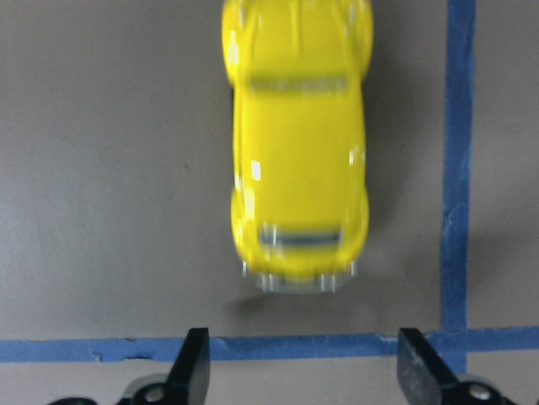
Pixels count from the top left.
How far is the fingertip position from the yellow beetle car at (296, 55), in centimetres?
11.1
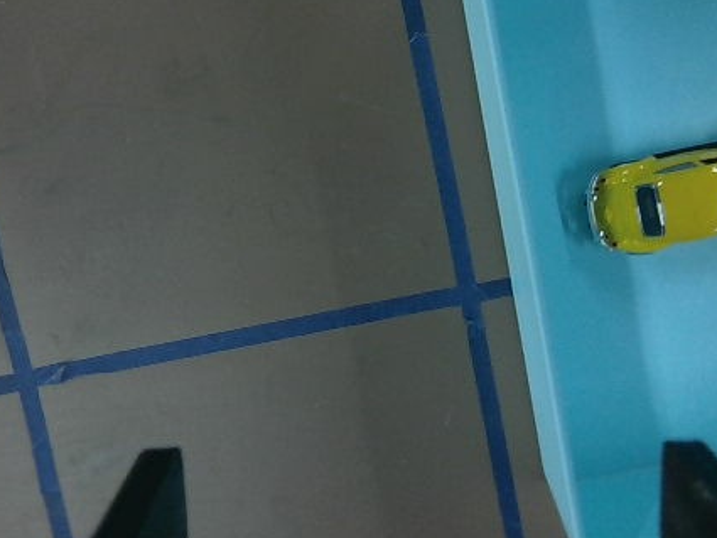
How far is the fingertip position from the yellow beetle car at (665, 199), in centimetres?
25.3
